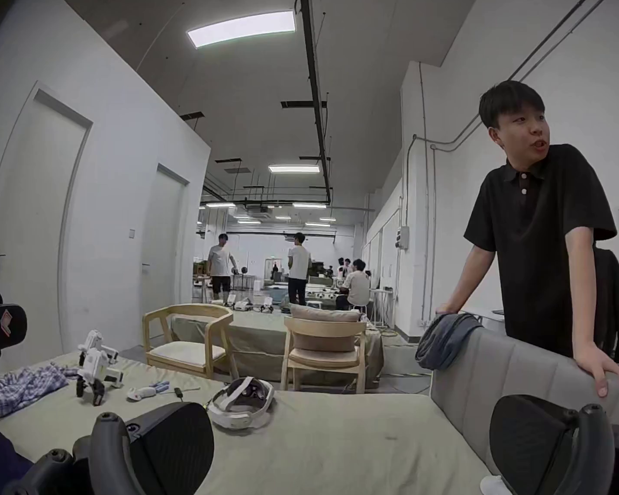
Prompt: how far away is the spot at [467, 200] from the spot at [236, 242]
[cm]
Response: About 668.5 cm.

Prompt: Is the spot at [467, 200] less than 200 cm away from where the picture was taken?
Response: No.

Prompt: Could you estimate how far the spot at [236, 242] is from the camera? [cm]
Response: About 785.4 cm.

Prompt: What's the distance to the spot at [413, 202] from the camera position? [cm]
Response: About 374.7 cm.

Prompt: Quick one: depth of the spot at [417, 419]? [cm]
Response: About 67.5 cm.

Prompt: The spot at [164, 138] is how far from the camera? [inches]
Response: About 112.2 in.

